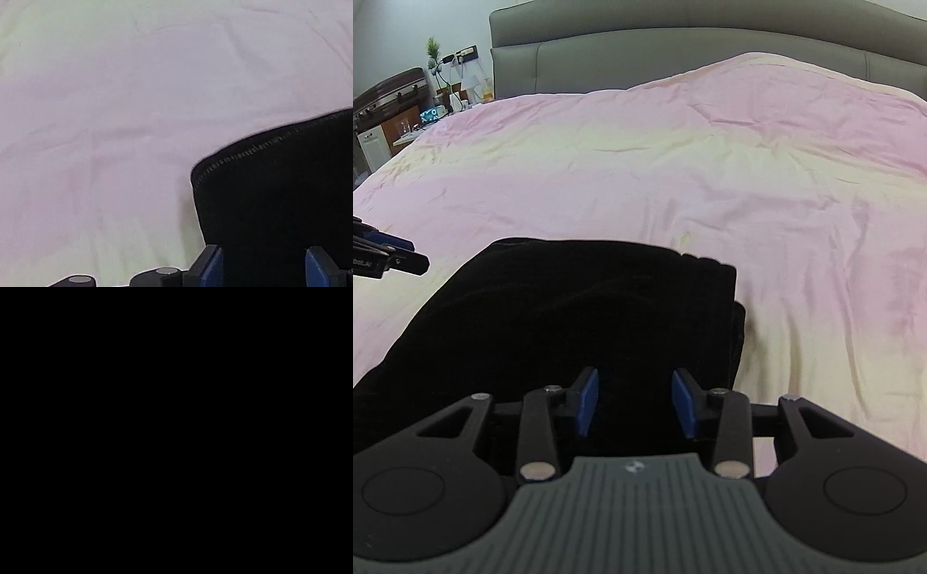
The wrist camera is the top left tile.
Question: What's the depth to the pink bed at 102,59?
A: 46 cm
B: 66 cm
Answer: A

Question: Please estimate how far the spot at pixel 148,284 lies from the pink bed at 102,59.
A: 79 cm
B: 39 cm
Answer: B

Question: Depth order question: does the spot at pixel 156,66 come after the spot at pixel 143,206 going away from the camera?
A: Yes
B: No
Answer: A

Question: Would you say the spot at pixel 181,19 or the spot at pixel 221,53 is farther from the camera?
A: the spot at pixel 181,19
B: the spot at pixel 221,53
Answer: A

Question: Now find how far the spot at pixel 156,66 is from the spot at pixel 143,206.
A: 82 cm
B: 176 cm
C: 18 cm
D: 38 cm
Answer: C

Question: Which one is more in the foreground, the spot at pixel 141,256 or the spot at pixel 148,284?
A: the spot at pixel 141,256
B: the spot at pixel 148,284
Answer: B

